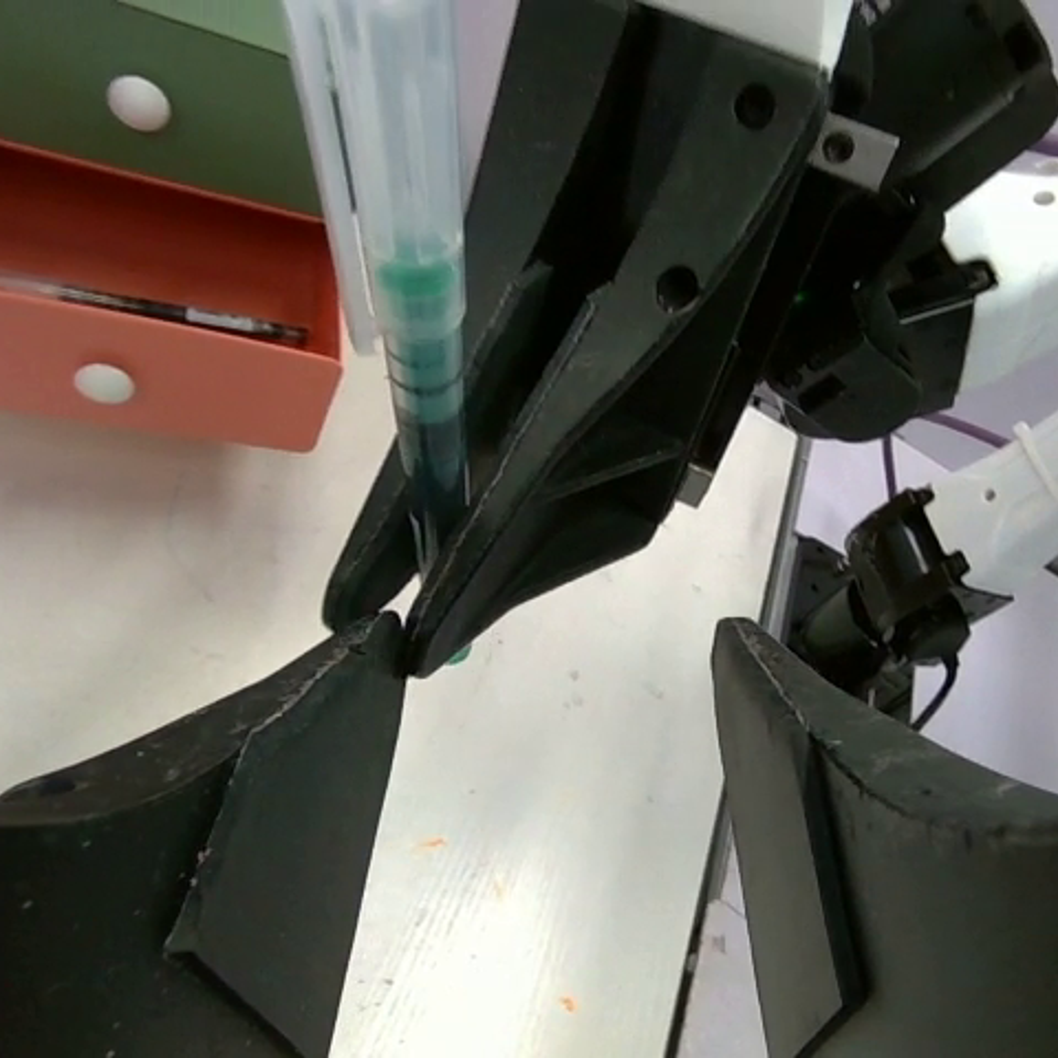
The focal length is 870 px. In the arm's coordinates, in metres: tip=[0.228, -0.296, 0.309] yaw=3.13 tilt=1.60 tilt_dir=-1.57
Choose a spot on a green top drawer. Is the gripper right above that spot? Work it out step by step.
Green top drawer: at (18, 71)
Going straight down, the gripper lands at: (283, 1002)
Offset right in the image ≈ -0.194 m
Offset up in the image ≈ 0.264 m
Image right, in the arm's axes = (cos(yaw), sin(yaw)) = (cos(3.13), sin(3.13)) = (-1.000, 0.012)
Image up, in the arm's axes = (-sin(yaw), cos(yaw)) = (-0.012, -1.000)
Move = offset right * image right + offset up * image up = -0.194 * (-1.000, 0.012) + 0.264 * (-0.012, -1.000) = (0.191, -0.266) m
New position = tip + move = (0.228, -0.296) + (0.191, -0.266) = (0.419, -0.562) m
Length of the move = sqrt(0.191^2 + (-0.266)^2) = 0.327 m
Lined up (within 0.02 m)? 0.327 >= 0.02, so no
